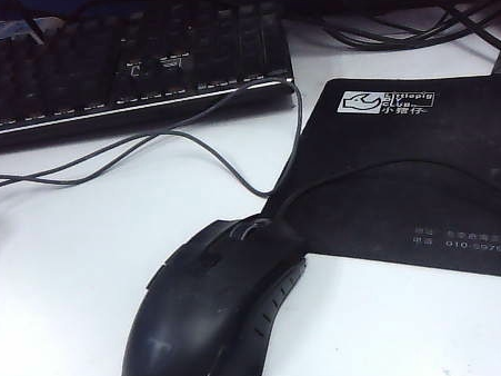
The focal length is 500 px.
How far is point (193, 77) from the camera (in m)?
0.401
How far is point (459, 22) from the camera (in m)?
0.486
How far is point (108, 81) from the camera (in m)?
0.407
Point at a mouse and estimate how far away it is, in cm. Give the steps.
Pixel: (199, 334)
Edges: (147, 292), (268, 342)
Span in the image = sqrt((268 - 147)**2 + (342 - 292)**2) = 131 px
True span ~ 6.2 cm
Depth = focal length * true span / span in the image = 500 * 6.2 / 131 = 23.7 cm
